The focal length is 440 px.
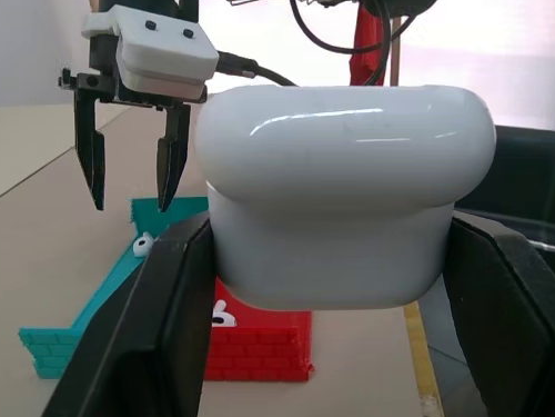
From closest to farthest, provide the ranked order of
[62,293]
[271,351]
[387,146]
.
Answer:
[387,146] → [271,351] → [62,293]

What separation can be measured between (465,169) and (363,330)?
185 millimetres

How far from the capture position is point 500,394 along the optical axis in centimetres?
7.0

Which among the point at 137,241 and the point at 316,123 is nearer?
the point at 316,123

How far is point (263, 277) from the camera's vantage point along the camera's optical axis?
0.09 metres

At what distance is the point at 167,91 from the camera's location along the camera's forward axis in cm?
22.6

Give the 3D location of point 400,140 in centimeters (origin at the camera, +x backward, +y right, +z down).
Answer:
(-7.3, 2.1, -1.1)

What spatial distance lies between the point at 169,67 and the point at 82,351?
17.0 centimetres

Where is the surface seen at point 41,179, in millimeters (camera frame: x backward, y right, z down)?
(-476, -259, -32)

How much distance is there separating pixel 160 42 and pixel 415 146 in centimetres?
16.5

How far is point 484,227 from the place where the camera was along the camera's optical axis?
8.3cm

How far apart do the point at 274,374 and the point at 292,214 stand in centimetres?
15.5

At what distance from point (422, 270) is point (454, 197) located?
19 millimetres

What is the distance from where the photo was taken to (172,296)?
0.07 meters

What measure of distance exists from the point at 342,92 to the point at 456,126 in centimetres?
2.0

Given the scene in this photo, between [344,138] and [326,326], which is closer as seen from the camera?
[344,138]

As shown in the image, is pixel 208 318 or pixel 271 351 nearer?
pixel 208 318

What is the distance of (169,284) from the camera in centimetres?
6.9

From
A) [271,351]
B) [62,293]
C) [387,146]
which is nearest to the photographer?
[387,146]

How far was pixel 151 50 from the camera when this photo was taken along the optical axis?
0.20 m

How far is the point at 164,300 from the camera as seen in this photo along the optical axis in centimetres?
6.6

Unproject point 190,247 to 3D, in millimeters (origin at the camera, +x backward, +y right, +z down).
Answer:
(-80, -16, 7)

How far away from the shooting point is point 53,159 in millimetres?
531
